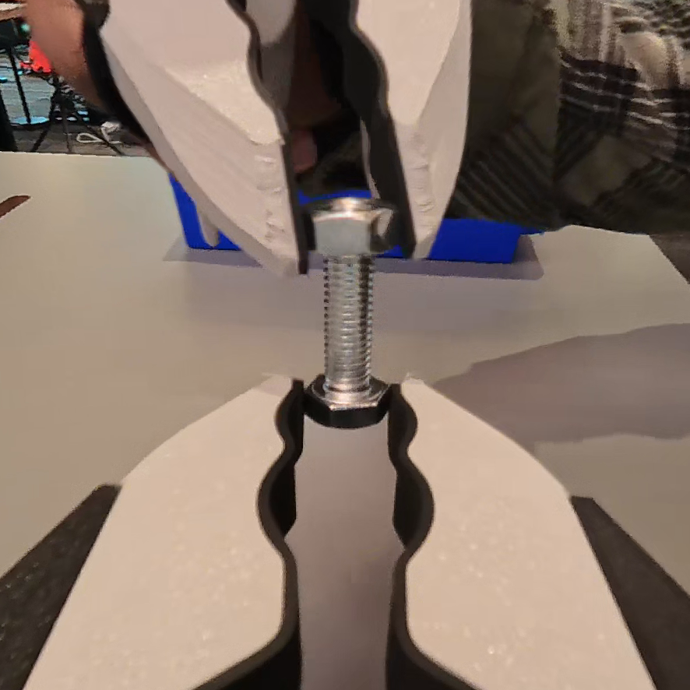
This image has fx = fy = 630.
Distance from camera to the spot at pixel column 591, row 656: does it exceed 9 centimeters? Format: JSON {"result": false}
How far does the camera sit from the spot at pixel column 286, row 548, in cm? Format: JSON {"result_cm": 8.5}
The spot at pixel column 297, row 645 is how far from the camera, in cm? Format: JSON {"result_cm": 7.0}
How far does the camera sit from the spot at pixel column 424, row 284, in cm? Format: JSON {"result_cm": 47.9}
